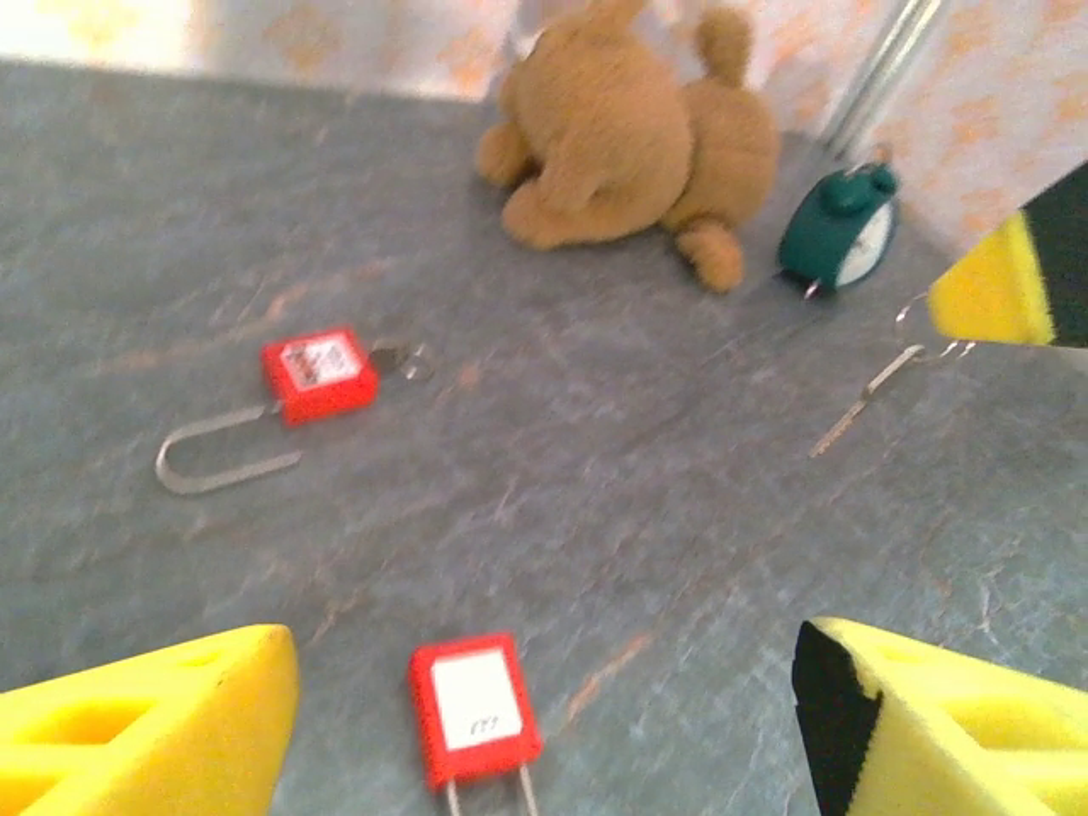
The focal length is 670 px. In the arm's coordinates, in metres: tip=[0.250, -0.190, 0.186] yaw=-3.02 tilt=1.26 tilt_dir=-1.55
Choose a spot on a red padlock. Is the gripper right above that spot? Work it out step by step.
Red padlock: pixel (473, 709)
Where the gripper would land: below the picture
Gap right in the picture ≈ 0.019 m
Gap up in the picture ≈ 0.051 m
Picture right, in the arm's axes = (cos(yaw), sin(yaw)) = (cos(-3.02), sin(-3.02)) = (-0.993, -0.121)
Picture up, in the arm's axes = (-sin(yaw), cos(yaw)) = (0.121, -0.993)
Move = gap right × picture right + gap up × picture up = 0.019 × (-0.993, -0.121) + 0.051 × (0.121, -0.993) = (-0.013, -0.053) m
New position = tip + move = (0.250, -0.190) + (-0.013, -0.053) = (0.237, -0.243) m
Distance to move = √((-0.013)² + (-0.053)²) = 0.055 m
Lined up (within 0.02 m)? 0.055 ≥ 0.02, so no
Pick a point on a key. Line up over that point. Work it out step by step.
Key: pixel (867, 395)
Where the gripper would land: below the picture
Gap right in the picture ≈ 0.280 m
Gap up in the picture ≈ 0.292 m
Picture right, in the arm's axes = (cos(yaw), sin(yaw)) = (cos(-3.02), sin(-3.02)) = (-0.993, -0.121)
Picture up, in the arm's axes = (-sin(yaw), cos(yaw)) = (0.121, -0.993)
Move = gap right × picture right + gap up × picture up = 0.280 × (-0.993, -0.121) + 0.292 × (0.121, -0.993) = (-0.243, -0.324) m
New position = tip + move = (0.250, -0.190) + (-0.243, -0.324) = (0.007, -0.514) m
Distance to move = √((-0.243)² + (-0.324)²) = 0.405 m
Already lined up (within 0.02 m)? 0.405 ≥ 0.02, so no
